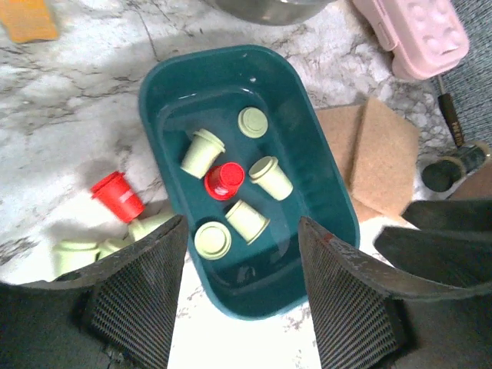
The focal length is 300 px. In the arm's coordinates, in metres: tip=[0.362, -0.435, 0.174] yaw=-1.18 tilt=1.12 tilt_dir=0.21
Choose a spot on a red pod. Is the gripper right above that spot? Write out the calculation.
Red pod: pixel (113, 191)
Going straight down, the gripper lands at: (183, 235)
Error right in the image ≈ -0.067 m
Error up in the image ≈ 0.035 m
Image right, in the arm's axes = (cos(yaw), sin(yaw)) = (cos(-1.18), sin(-1.18)) = (0.381, -0.925)
Image up, in the arm's axes = (-sin(yaw), cos(yaw)) = (0.925, 0.381)
Move = error right · image right + error up · image up = -0.067 · (0.381, -0.925) + 0.035 · (0.925, 0.381) = (0.007, 0.075) m
New position = tip + move = (0.362, -0.435) + (0.007, 0.075) = (0.369, -0.360) m
Distance to move = √(0.007² + 0.075²) = 0.075 m
Lined up (within 0.02 m)? 0.075 ≥ 0.02, so no
